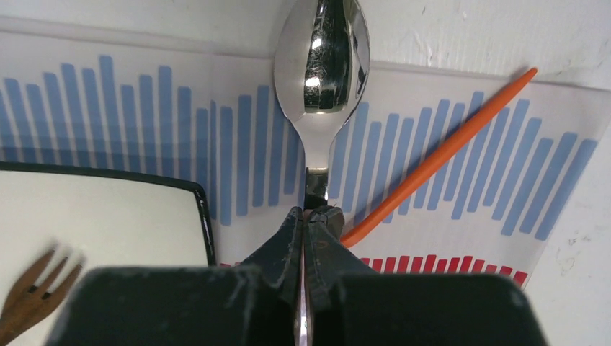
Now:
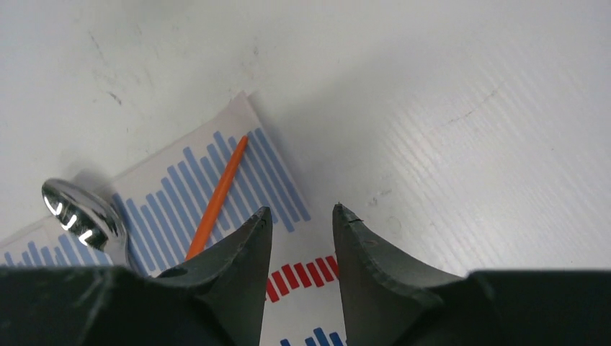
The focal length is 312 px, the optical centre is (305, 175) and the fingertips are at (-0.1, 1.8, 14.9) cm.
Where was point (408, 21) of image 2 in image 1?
out of view
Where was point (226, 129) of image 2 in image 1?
[543, 107]
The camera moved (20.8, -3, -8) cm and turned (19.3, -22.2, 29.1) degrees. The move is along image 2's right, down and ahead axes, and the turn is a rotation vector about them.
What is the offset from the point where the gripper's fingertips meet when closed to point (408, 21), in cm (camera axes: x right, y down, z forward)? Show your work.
Same point in image 1: out of view, so can't triangulate
Depth by eye: about 18.0 cm
Right of the camera = (x - centre x) * depth / focal length = (408 - 305) * 18.0 / 312 = 5.9 cm
Down from the camera = (y - centre y) * depth / focal length = (21 - 175) * 18.0 / 312 = -8.9 cm
From the fingertips = (right, down, depth) - fingertips = (5.9, -8.9, 18.0) - (-0.1, 1.8, 14.9) = (6.0, -10.7, 3.1) cm
Between the fingers? no
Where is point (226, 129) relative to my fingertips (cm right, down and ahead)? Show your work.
Same point in image 1: (543, 107)
Lens distortion: small
Corrected for the turn = (543, 107) rotated by (-19.3, 22.2, -29.1) degrees = (704, 23)
Parallax in x = 704 - 226 = 478 px
Pixels from centre = 704 - 305 = 399 px
Depth = (focal length * move right - pixels from centre * move ahead) / parallax = (312 * 20.8 - 399 * (-8)) / 478 = (6489.6 - (-3192)) / 478 = 9681.6 / 478 = 20.3 cm
Right of the camera = (x - centre x) * depth / focal length = (226 - 305) * 20.3 / 312 = -5.1 cm
Down from the camera = (y - centre y) * depth / focal length = (129 - 175) * 20.3 / 312 = -3.0 cm
From the fingertips = (right, down, depth) - fingertips = (-5.1, -3.0, 20.3) - (-0.1, 1.8, 14.9) = (-5.0, -4.8, 5.4) cm
Between the fingers? no
